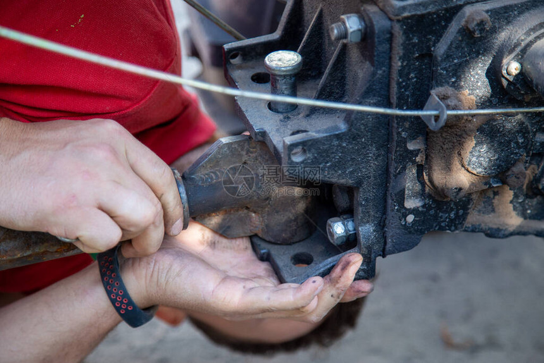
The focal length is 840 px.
The true width of the black silicone wristband is 0.016 meters.
The greasy metal part at (x=247, y=193) has a width of 0.074 meters.
From the image, the width of the rusty bolt at (x=348, y=29) is estimated at 0.024 meters.
